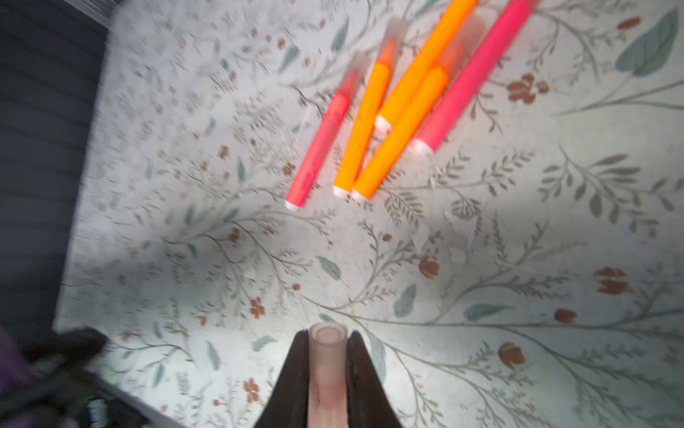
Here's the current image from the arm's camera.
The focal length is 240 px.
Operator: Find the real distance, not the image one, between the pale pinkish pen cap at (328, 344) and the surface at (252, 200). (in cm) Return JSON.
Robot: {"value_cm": 18.8}
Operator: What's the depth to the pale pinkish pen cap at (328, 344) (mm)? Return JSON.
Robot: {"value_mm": 82}
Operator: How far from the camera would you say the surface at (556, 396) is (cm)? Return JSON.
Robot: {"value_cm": 11.7}
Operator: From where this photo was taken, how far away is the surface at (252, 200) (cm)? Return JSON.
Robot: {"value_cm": 24.4}
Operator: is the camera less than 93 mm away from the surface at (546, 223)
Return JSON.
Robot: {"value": false}
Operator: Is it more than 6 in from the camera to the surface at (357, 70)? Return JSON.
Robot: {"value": true}
